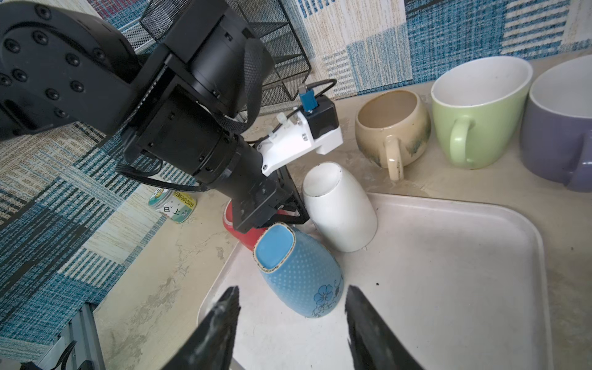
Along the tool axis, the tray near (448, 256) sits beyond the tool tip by 0.110m.
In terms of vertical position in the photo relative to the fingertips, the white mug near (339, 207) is further up.
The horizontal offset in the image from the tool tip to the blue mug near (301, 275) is 0.008m to the right.
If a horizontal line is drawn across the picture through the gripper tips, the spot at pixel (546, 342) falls below it.
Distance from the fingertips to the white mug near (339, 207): 0.161m.
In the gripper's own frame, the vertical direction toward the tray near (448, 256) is down.
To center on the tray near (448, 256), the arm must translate right.
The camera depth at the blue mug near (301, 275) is 0.217m.
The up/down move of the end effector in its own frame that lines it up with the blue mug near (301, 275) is 0.089m down.
